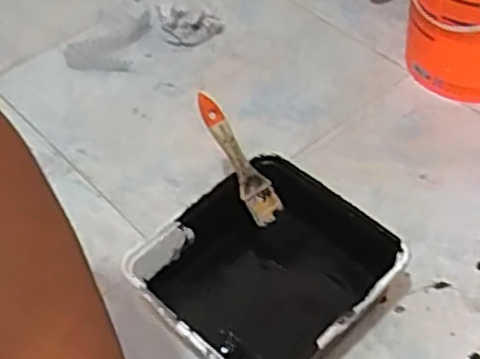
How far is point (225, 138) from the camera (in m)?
0.660
